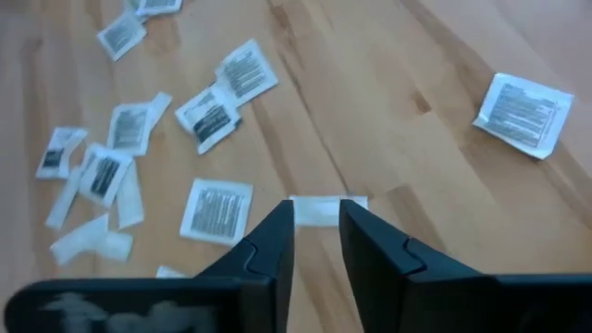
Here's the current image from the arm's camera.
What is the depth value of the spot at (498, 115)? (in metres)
0.217
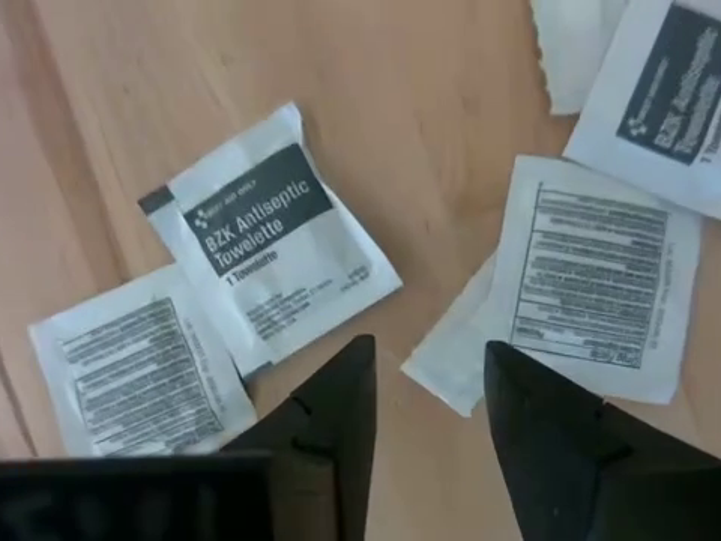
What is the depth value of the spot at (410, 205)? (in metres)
0.127
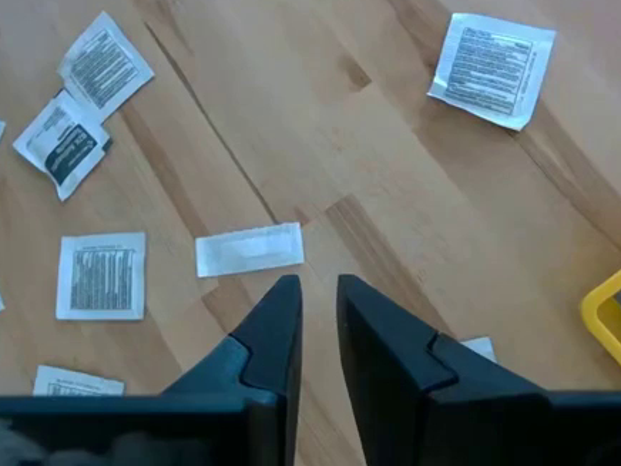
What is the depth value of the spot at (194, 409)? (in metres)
0.034
